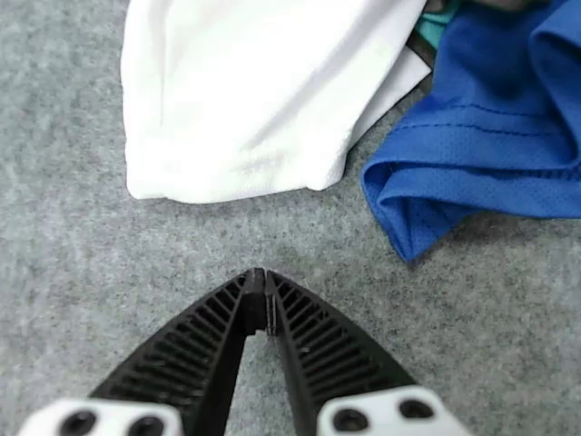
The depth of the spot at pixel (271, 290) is 11cm.
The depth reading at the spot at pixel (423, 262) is 13cm.
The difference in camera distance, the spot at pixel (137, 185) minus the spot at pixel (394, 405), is 6cm.
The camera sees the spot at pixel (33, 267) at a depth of 14cm.
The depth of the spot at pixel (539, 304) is 13cm.
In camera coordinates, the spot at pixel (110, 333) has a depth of 14cm.
